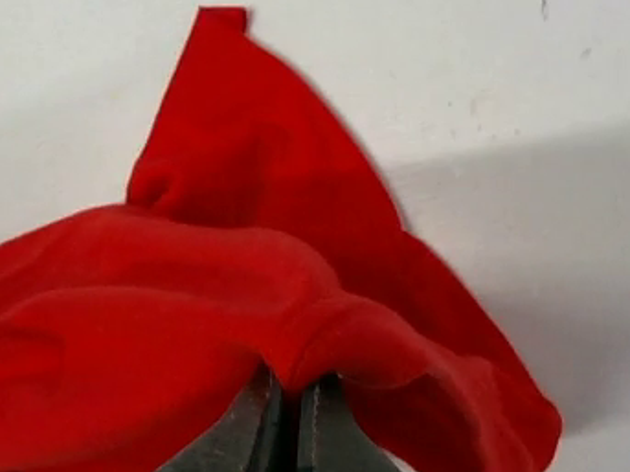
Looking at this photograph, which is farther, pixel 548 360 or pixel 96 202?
pixel 96 202

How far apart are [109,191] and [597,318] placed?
0.27 m

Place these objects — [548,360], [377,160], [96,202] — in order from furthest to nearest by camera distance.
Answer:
[96,202] > [377,160] > [548,360]

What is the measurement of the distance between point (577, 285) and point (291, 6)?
19.9 cm

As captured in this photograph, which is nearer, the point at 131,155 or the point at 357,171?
the point at 357,171

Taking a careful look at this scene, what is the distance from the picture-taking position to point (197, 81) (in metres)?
0.39

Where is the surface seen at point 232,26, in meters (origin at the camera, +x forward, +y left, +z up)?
(0.387, 0.043, 0.109)

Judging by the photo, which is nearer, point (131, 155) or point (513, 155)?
point (513, 155)

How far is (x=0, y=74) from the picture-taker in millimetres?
465

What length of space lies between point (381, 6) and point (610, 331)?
0.18 metres

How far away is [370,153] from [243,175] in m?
0.07

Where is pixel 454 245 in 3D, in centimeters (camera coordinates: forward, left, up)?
(32.0, -6.2, -0.4)

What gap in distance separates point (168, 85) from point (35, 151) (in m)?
0.10

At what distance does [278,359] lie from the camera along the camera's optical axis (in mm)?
129

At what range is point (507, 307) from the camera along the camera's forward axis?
30.5 centimetres

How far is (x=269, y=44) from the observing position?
0.38 metres

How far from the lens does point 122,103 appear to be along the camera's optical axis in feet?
1.37

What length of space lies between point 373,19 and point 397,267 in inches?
4.78

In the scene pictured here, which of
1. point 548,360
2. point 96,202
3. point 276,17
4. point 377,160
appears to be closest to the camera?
point 548,360

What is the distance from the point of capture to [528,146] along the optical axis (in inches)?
12.28

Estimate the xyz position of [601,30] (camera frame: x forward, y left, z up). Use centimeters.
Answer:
(30.6, -12.0, 8.6)

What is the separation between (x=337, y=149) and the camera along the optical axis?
1.142 ft

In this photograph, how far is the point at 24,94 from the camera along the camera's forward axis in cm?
45.3
